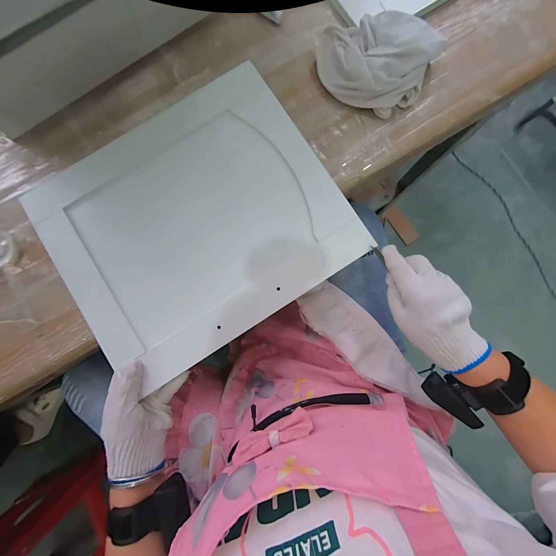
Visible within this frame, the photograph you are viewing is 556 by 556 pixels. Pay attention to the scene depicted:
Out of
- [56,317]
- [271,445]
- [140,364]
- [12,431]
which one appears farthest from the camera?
[12,431]

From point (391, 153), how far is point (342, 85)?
0.117 meters

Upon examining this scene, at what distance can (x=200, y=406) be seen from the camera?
1.412ft

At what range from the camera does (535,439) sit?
263 millimetres

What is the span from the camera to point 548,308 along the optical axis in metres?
1.076

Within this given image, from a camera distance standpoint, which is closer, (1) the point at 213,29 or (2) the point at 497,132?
(1) the point at 213,29

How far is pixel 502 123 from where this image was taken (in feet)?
3.776

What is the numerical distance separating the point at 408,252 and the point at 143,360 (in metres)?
1.169

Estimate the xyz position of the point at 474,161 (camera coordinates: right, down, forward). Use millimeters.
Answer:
(906, -539, 1146)

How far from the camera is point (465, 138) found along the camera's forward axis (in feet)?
1.896

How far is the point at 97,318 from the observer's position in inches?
13.00

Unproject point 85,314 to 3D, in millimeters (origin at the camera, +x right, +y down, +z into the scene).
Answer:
(-257, 49, 332)

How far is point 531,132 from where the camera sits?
1.131 m

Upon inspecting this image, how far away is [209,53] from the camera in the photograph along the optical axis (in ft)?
1.271

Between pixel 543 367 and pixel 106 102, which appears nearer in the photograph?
pixel 106 102

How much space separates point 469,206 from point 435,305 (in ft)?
3.790

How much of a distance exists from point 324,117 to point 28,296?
505mm

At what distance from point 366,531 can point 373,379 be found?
0.211 m

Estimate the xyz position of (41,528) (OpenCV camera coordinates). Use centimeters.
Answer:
(-70.5, 74.8, 73.9)

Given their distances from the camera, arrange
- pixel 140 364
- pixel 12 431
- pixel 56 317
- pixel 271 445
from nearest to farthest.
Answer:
1. pixel 271 445
2. pixel 140 364
3. pixel 56 317
4. pixel 12 431

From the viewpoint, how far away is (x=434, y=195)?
3.763 feet

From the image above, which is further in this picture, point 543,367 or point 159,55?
point 543,367

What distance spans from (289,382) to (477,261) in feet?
3.827
